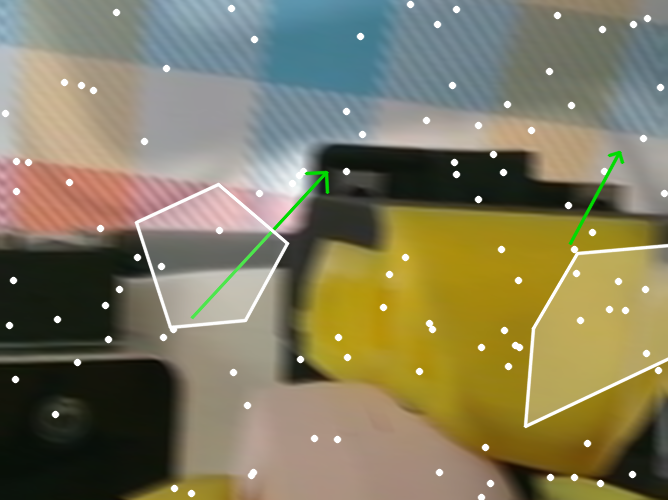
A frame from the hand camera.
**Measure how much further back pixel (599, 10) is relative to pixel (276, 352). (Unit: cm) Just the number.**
47.1

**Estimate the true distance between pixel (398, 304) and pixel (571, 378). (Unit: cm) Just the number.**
2.2

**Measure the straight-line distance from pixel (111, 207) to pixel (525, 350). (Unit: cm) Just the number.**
66.5

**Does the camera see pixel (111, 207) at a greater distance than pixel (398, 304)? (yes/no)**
Yes

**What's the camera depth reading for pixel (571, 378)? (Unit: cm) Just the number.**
9.9

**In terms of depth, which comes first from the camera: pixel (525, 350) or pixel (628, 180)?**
pixel (525, 350)

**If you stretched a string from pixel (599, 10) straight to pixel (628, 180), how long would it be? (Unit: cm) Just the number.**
14.0

